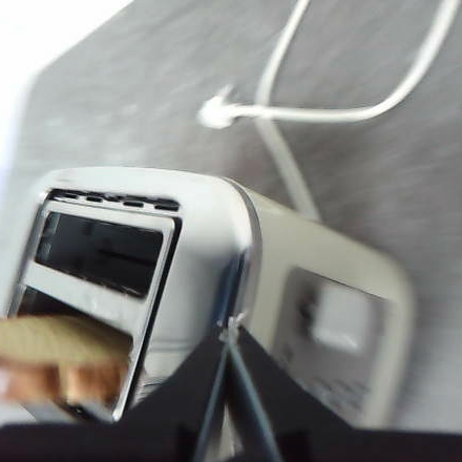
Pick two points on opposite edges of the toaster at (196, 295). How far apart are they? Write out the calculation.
Physical span ~ 27.1 cm
Endpoints: (13, 291), (412, 300)
Span in pixels = sqrt((412 - 13)**2 + (300 - 291)**2) = 399 px
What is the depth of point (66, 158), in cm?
78.8
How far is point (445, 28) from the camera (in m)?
0.366
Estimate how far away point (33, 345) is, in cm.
24.4
